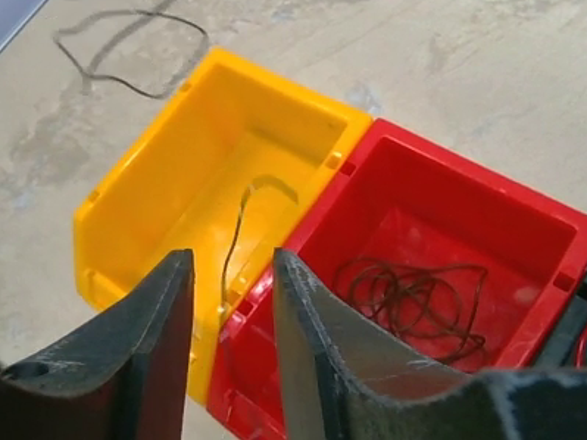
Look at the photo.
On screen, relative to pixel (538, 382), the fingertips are higher.
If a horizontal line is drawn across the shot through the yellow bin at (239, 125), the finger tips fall below it.
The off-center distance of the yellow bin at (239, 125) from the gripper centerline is 0.4 centimetres right.
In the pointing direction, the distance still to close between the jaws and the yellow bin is 21.6 centimetres.
